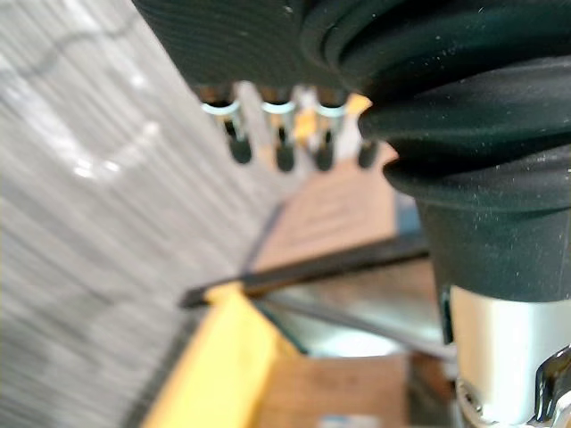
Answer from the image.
For pixel (224, 75) versus pixel (15, 319), the deeper object is pixel (15, 319).
The z-distance from the camera to pixel (214, 69) is 87 mm.
Along the camera's viewing axis, pixel (95, 327) is 515 mm out.
For pixel (111, 169) versus pixel (549, 180), the deeper object is pixel (111, 169).
The distance between the lens and pixel (95, 262) is 543 mm.
